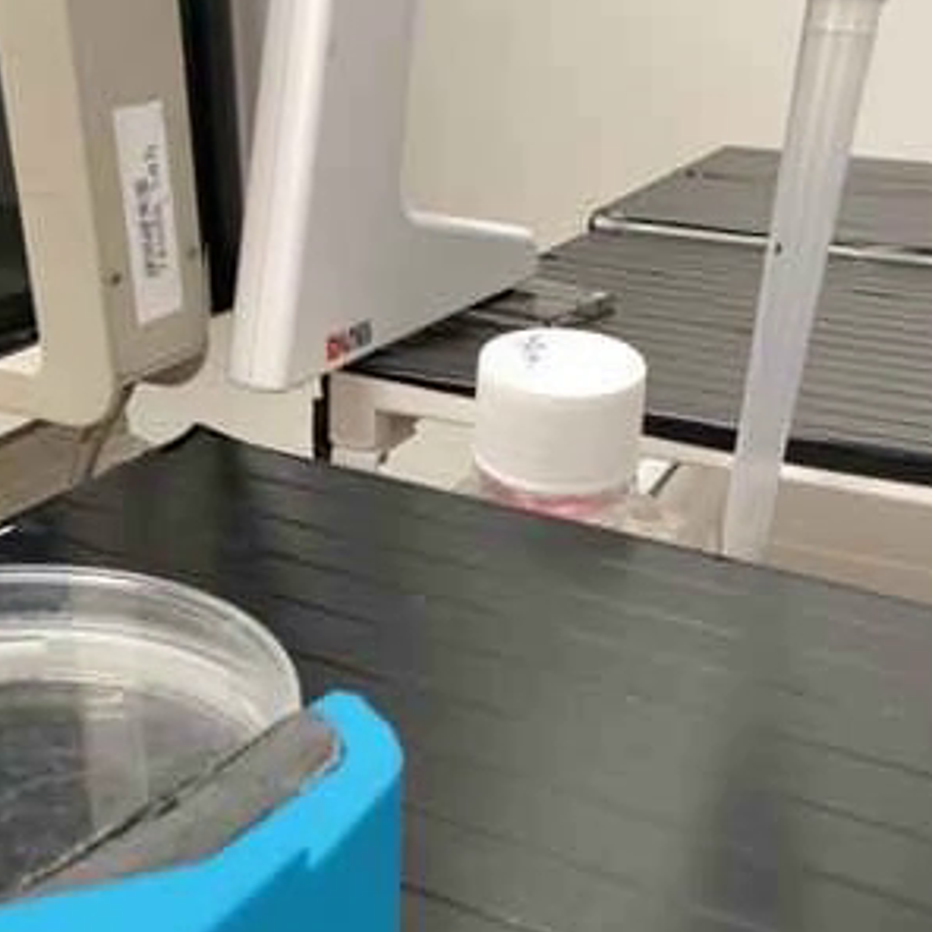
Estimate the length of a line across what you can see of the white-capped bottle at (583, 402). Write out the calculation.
Physical size ≈ 3.6 cm
Edge pixels: (574, 517), (589, 332)
Apparent size = sqrt((589 - 574)^2 + (517 - 332)^2) = 186 px
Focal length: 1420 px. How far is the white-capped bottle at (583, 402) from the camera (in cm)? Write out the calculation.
Distance from the camera = focal length * physical size / apparent size = 1420 * 3.6 / 186 = 27.5 cm
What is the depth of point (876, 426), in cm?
28.9
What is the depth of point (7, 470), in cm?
29.9
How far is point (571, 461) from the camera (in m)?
0.261
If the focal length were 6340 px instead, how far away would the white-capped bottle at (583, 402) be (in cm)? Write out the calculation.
Distance from the camera = focal length * physical size / apparent size = 6340 * 3.6 / 186 = 122.7 cm
